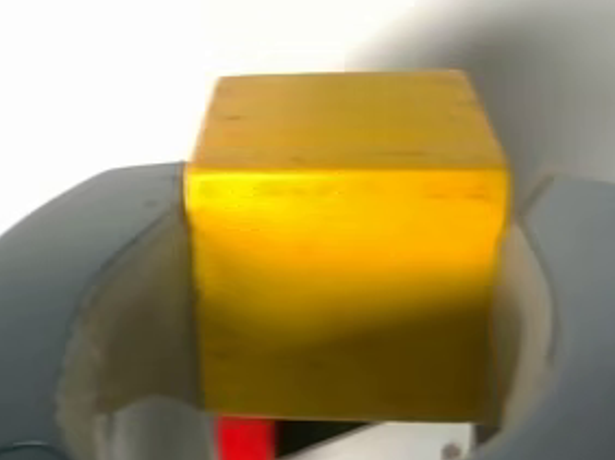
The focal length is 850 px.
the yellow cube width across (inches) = 1.4
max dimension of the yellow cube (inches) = 2.0
